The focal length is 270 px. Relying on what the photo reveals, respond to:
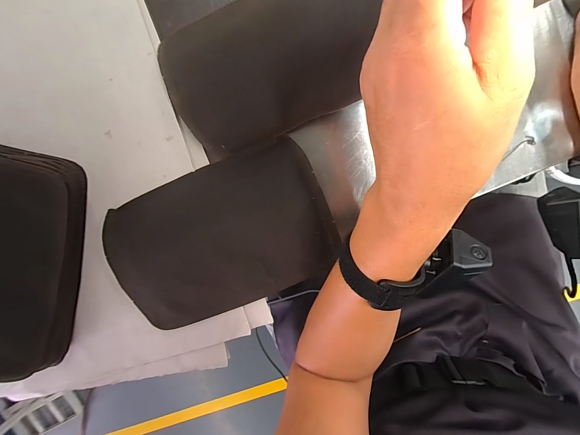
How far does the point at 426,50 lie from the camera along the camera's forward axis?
104mm

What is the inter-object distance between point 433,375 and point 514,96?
1.072 feet

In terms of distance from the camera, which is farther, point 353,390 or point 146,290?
point 146,290

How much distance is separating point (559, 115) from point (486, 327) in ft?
0.830

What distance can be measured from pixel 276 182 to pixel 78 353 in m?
0.308

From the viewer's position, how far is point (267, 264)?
28.1cm

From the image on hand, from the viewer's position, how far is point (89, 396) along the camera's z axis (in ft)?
3.847

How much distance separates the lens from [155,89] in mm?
271

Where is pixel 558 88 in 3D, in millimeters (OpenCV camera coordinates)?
(254, -122, 253)

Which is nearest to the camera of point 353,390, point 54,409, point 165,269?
point 353,390

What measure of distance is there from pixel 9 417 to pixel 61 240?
1549 mm

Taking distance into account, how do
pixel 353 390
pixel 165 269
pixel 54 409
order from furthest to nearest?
1. pixel 54 409
2. pixel 165 269
3. pixel 353 390

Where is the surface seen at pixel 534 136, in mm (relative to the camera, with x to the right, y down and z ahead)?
(235, -78, 258)

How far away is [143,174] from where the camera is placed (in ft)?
0.961

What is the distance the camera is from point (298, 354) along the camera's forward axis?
28.4 cm

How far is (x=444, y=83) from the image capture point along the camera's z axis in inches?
4.26

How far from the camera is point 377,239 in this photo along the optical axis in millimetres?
178

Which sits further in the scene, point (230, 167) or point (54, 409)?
point (54, 409)

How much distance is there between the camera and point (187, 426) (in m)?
1.388

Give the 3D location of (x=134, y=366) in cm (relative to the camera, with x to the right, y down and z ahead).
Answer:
(-18.1, 17.3, 31.1)

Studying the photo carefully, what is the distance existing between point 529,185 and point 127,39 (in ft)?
1.752

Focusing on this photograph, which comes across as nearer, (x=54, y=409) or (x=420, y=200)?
(x=420, y=200)

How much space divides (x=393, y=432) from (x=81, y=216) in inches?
15.31
